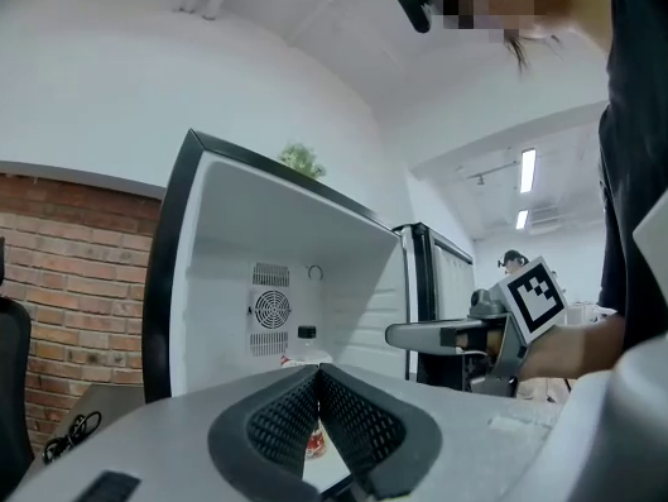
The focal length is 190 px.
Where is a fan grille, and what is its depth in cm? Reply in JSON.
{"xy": [272, 309], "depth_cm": 40.1}
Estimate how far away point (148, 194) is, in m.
0.51
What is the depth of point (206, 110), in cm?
59.5
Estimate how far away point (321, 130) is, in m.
1.03
